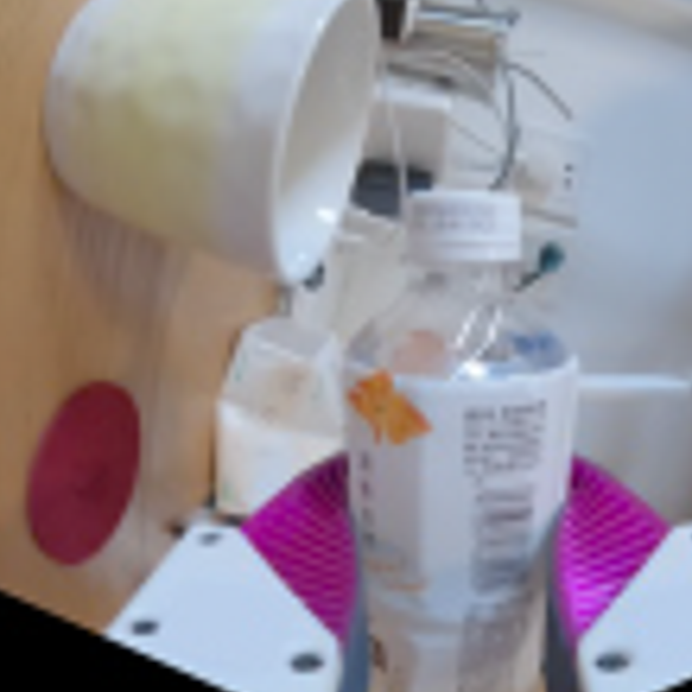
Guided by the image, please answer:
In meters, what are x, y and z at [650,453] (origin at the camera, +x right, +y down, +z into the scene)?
(0.326, 0.135, 0.542)

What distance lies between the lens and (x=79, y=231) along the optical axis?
176 mm

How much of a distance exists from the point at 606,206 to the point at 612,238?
0.034 metres

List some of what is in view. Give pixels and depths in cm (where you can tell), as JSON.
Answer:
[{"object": "pale cream cup", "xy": [219, 117], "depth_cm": 11.5}, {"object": "clear plastic water bottle", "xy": [472, 472]}, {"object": "small magenta disc", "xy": [79, 479], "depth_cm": 20.8}]

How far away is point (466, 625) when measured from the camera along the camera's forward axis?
11.5cm

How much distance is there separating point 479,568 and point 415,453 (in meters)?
0.031

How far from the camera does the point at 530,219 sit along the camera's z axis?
51.7 centimetres

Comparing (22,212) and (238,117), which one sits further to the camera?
(22,212)

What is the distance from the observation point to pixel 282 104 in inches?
4.35

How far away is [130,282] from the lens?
221mm

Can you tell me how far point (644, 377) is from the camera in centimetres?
48.0

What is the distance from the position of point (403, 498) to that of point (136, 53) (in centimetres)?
12.1

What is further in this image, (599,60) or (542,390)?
(599,60)

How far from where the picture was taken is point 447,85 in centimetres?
40.9

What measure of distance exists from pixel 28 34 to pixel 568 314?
52.4cm

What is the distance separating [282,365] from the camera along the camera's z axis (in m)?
0.354

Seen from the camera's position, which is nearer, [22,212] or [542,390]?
[542,390]

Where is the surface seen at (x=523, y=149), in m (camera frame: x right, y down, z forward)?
(0.175, -0.193, 0.506)
